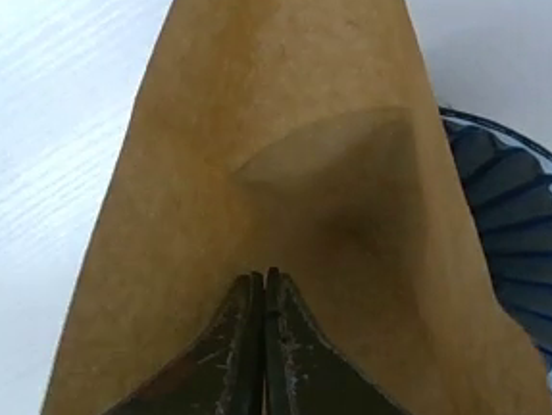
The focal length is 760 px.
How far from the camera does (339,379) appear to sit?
0.09 meters

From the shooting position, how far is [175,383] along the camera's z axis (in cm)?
8.9

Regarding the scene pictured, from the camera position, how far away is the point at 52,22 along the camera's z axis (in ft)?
0.95

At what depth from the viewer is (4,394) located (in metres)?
0.32

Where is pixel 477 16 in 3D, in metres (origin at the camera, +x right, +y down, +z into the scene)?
(0.077, -0.073, 0.283)

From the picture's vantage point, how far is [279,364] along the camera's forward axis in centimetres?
9.5

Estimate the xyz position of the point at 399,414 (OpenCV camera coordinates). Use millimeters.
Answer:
(13, 22, 81)

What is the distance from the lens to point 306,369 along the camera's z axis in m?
0.09

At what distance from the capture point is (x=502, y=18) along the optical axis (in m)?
0.28

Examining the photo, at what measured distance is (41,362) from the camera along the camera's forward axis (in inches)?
12.27

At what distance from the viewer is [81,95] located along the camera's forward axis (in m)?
0.29

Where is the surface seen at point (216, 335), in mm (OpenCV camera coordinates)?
(-8, 18, 106)
